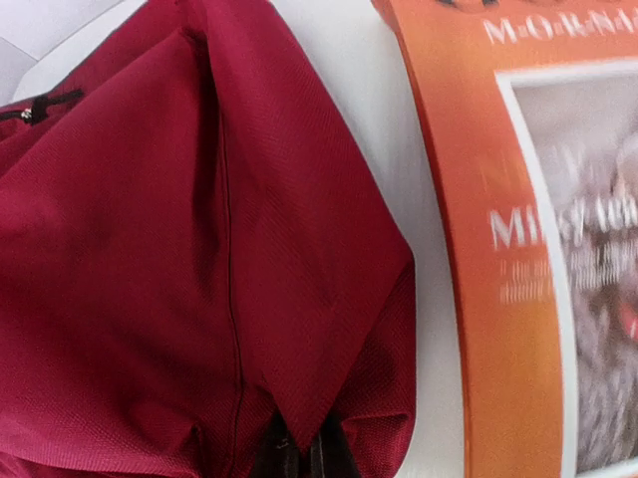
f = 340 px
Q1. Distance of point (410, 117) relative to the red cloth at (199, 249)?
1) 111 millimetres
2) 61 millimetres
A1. 1

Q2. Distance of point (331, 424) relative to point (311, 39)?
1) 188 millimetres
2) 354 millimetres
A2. 1

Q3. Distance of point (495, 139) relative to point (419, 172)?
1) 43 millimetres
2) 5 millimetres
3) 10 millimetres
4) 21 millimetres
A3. 1

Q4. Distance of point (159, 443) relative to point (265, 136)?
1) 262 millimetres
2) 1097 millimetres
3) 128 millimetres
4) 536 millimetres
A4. 3

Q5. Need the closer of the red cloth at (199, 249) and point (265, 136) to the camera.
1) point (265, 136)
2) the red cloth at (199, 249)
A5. 1

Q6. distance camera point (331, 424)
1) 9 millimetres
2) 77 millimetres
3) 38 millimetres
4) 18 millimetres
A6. 2

